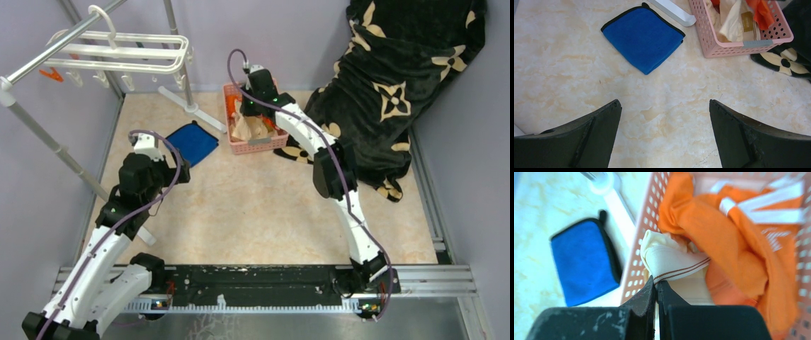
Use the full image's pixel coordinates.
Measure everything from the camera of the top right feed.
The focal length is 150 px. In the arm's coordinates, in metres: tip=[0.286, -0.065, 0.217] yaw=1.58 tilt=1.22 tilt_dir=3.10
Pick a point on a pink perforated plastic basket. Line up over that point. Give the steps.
Pink perforated plastic basket: at (724, 49)
Spot straight below the gripper: (652, 122)
Offset right in the picture ≈ 0.159 m
Offset up in the picture ≈ 0.165 m
Picture right, in the arm's axes = (cos(yaw), sin(yaw)) = (cos(1.58), sin(1.58)) = (-0.009, 1.000)
Picture up, in the arm's axes = (-sin(yaw), cos(yaw)) = (-1.000, -0.009)
Move = offset right × picture right + offset up × picture up = 0.159 × (-0.009, 1.000) + 0.165 × (-1.000, -0.009) = (-0.166, 0.158) m
New position = tip + move = (0.286, -0.065) + (-0.166, 0.158) = (0.120, 0.093) m
Length of the move = √((-0.166)² + 0.158²) = 0.229 m
Lined up already (within 0.02 m)? 0.229 ≥ 0.02, so no
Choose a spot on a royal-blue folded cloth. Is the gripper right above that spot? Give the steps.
Royal-blue folded cloth: at (643, 36)
Spot straight below the gripper: (652, 122)
Offset right in the picture ≈ -0.030 m
Offset up in the picture ≈ 0.206 m
Picture right, in the arm's axes = (cos(yaw), sin(yaw)) = (cos(1.58), sin(1.58)) = (-0.009, 1.000)
Picture up, in the arm's axes = (-sin(yaw), cos(yaw)) = (-1.000, -0.009)
Move = offset right × picture right + offset up × picture up = -0.030 × (-0.009, 1.000) + 0.206 × (-1.000, -0.009) = (-0.206, -0.032) m
New position = tip + move = (0.286, -0.065) + (-0.206, -0.032) = (0.080, -0.097) m
Length of the move = √((-0.206)² + (-0.032)²) = 0.208 m
Lined up (within 0.02 m)? 0.208 ≥ 0.02, so no
